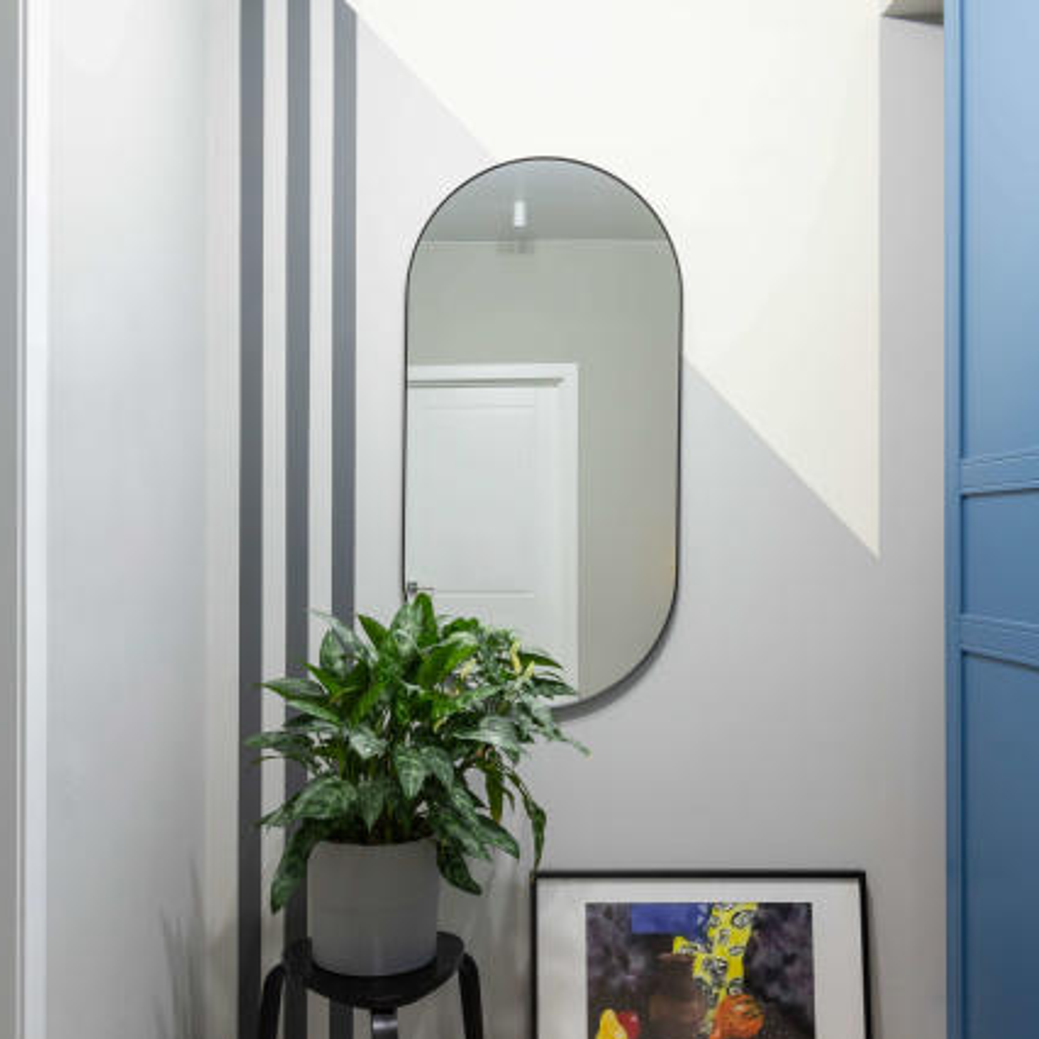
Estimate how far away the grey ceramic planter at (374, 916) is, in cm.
198.7
